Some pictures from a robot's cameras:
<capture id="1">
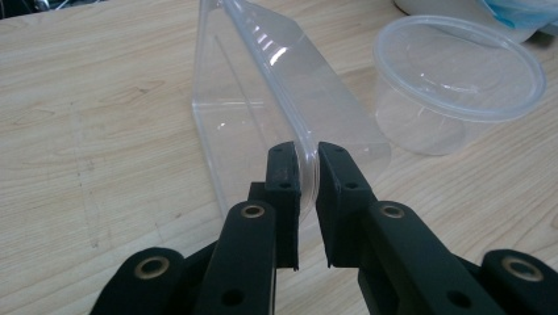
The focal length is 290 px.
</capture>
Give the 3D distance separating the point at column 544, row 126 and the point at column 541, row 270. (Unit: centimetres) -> 29.1 cm
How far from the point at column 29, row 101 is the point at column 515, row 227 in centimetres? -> 41.9 cm
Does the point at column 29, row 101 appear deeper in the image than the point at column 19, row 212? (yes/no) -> yes
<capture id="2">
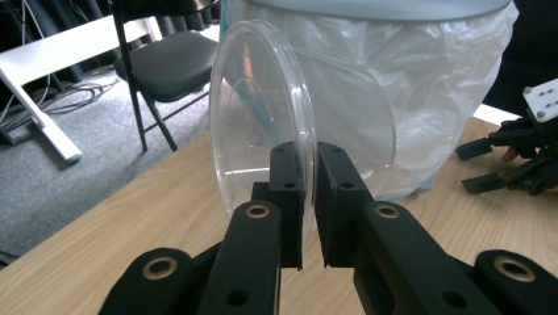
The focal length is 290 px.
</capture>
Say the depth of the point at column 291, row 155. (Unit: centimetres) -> 9.9 cm
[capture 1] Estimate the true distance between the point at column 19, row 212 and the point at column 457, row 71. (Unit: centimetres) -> 35.0 cm
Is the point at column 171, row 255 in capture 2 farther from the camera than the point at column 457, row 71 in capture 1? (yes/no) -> no
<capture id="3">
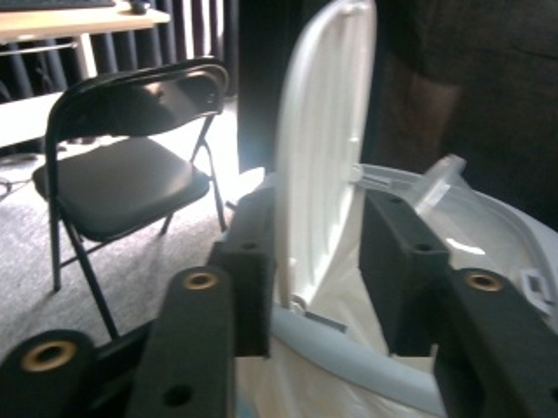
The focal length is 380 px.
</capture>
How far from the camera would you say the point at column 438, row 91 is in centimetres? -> 116.0 cm
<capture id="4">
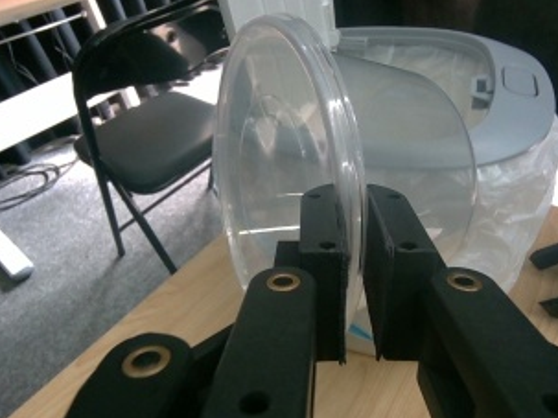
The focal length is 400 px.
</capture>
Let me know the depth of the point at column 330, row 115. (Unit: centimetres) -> 9.8 cm
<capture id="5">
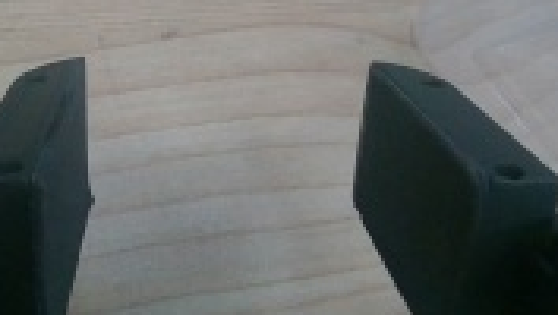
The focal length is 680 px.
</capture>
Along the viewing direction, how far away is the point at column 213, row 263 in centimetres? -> 13.0 cm
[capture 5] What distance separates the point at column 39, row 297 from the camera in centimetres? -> 7.5 cm
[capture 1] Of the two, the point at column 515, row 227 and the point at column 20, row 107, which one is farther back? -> the point at column 20, row 107
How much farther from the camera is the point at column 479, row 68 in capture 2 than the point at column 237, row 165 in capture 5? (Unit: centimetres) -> 5.7 cm
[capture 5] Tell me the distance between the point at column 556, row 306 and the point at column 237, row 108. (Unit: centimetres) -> 8.5 cm
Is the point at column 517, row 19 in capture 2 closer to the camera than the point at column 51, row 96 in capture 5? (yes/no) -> no
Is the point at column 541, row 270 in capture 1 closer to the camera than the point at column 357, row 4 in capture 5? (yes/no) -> yes
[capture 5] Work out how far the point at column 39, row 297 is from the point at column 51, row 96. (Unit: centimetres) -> 2.8 cm
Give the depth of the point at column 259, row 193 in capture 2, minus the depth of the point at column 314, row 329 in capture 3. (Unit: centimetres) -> -8.1 cm
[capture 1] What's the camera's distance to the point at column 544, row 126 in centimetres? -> 26.3 cm
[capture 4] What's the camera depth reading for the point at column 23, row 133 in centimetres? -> 158.5 cm
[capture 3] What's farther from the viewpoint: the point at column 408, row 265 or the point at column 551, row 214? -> the point at column 551, row 214
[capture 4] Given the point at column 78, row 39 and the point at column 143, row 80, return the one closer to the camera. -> the point at column 143, row 80
